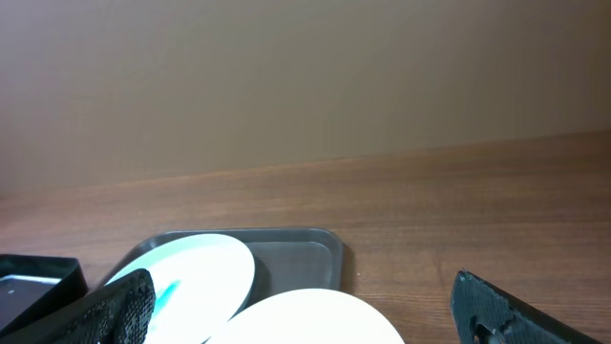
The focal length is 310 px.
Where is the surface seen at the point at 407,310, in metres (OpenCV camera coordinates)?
(0.098, 0.131, 0.290)

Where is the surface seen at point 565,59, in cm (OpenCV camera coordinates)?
(43.3, -18.3, 50.6)

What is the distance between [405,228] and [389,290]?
0.104m

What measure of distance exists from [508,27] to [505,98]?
0.118m

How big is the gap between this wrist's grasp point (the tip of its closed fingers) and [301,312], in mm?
212

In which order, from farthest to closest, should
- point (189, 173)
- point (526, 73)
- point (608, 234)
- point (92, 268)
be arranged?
point (189, 173), point (526, 73), point (92, 268), point (608, 234)

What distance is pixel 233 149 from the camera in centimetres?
64.3

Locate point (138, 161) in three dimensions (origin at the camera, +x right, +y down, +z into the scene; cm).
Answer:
(-36.2, -1.9, 68.2)

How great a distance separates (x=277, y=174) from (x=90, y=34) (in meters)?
0.430

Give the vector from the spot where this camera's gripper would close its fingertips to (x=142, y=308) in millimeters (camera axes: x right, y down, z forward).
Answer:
(-46, 5, -6)

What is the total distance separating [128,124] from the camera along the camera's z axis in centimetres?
64.3

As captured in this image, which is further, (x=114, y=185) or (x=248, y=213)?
(x=114, y=185)

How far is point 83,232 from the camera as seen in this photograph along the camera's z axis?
0.523 metres

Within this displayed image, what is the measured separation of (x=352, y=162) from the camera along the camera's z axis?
0.599 meters

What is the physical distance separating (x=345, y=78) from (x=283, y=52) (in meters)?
0.120

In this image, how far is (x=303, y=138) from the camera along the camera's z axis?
2.022ft

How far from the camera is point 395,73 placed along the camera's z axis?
54.3 centimetres

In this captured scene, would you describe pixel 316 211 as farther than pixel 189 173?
No

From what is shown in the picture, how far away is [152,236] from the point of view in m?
0.455

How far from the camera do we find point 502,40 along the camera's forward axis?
0.503m

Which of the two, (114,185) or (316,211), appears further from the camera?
(114,185)

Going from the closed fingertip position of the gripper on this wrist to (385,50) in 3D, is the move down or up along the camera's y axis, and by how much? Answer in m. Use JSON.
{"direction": "up", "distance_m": 0.241}

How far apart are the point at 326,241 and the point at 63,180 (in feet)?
2.247

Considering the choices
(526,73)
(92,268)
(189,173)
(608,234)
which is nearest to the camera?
(608,234)

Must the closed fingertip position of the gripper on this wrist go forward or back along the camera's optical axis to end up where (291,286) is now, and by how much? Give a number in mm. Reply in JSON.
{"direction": "forward", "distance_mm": 244}

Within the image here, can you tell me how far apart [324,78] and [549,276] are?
42.7 centimetres

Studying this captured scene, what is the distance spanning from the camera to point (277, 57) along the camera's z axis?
551mm
